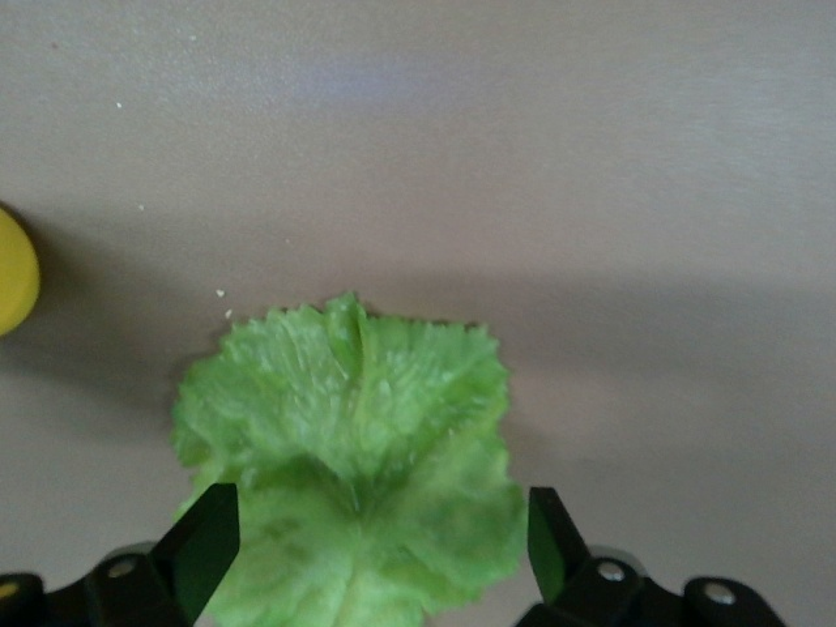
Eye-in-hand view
L/R of the green lettuce leaf w.r.t. gripper: left
TCP centering move for the yellow bottle (centimeters; use signs: + is right and down): -10.7, -7.7
the yellow bottle camera depth (centimeters): 14.7
